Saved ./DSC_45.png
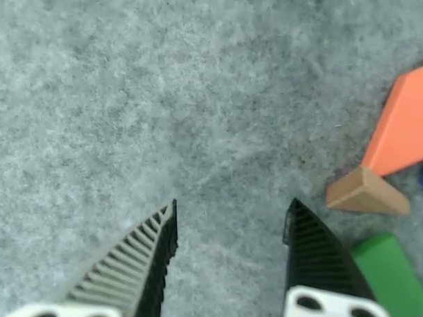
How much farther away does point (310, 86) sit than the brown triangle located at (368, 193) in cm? 2.1 centimetres.
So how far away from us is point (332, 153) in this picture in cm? 13.2 centimetres.
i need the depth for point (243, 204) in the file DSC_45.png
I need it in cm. 13.2 centimetres.
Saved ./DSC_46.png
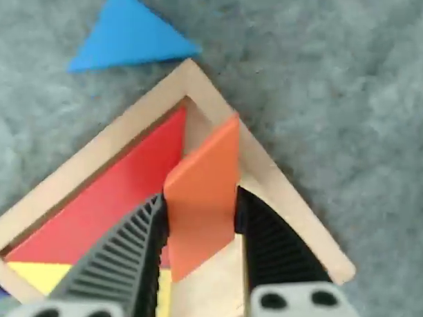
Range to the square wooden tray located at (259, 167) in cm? 14.0 centimetres.
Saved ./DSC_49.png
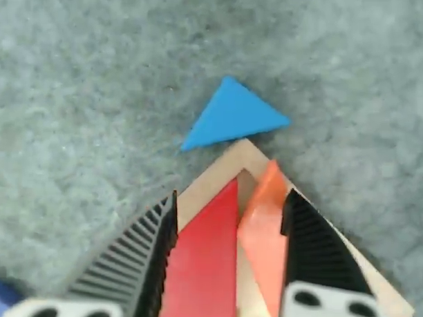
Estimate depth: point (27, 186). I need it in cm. 13.9 centimetres.
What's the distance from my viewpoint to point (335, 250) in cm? 9.4 centimetres.
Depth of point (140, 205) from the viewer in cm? 14.4 centimetres.
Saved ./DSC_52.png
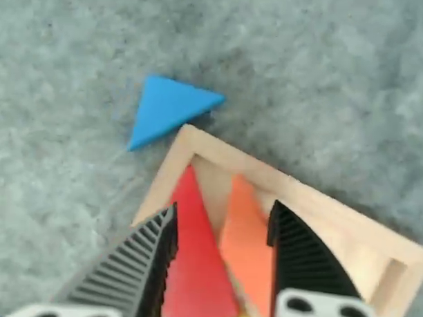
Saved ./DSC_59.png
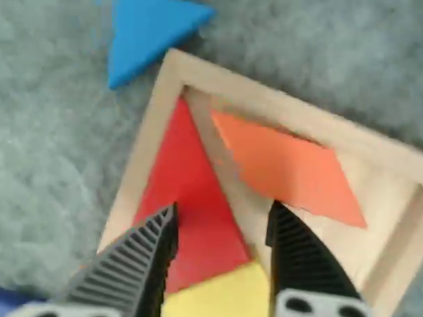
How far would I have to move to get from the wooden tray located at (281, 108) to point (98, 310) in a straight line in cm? 8.7 centimetres.
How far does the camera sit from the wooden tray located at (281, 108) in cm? 11.7 centimetres.
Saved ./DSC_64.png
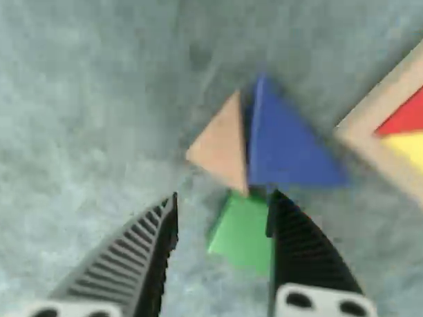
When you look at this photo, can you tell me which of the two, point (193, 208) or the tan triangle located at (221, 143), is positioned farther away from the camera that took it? Point (193, 208).
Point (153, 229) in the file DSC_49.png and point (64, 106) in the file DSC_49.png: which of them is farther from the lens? Point (64, 106) in the file DSC_49.png.
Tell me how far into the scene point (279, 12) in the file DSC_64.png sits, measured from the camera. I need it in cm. 12.8 centimetres.
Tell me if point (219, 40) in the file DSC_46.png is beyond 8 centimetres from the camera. Yep.
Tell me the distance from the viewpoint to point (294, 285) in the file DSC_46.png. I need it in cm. 7.8 centimetres.
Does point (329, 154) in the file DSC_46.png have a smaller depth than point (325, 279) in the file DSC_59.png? Nope.
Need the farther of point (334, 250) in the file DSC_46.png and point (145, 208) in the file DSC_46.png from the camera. Point (334, 250) in the file DSC_46.png.
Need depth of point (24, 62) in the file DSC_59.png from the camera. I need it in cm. 12.4 centimetres.
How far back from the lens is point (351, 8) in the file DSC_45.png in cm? 13.1 centimetres.
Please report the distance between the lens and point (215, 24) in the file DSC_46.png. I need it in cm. 13.0 centimetres.
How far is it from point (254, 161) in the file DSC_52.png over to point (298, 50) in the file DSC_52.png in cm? 5.7 centimetres.
